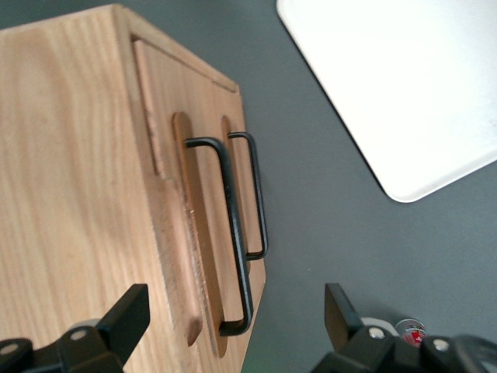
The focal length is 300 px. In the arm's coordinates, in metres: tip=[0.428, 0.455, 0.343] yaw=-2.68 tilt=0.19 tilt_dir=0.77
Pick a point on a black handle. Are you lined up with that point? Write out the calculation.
Black handle: pixel (230, 328)
Where the gripper would land: (285, 178)
Error right in the image ≈ -0.027 m
Error up in the image ≈ -0.085 m
Image right, in the arm's axes = (cos(yaw), sin(yaw)) = (cos(-2.68), sin(-2.68)) = (-0.895, -0.445)
Image up, in the arm's axes = (-sin(yaw), cos(yaw)) = (0.445, -0.895)
Move = error right × image right + error up × image up = -0.027 × (-0.895, -0.445) + (-0.085) × (0.445, -0.895) = (-0.014, 0.088) m
Target = tip + move = (0.428, 0.455) + (-0.014, 0.088) = (0.414, 0.543) m
Length of the move = √((-0.014)² + 0.088²) = 0.089 m
Lined up (within 0.02 m)? 0.089 ≥ 0.02, so no
